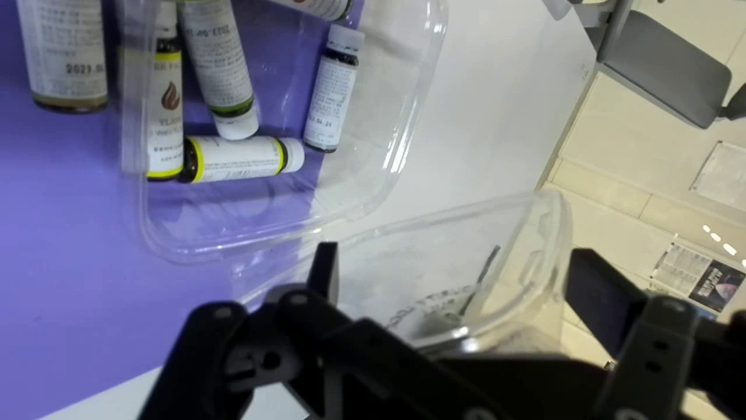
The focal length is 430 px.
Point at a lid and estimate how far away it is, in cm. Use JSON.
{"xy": [345, 41], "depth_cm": 26.0}
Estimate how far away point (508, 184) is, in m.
0.780
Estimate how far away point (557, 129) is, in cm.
88.1
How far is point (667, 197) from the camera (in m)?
4.131
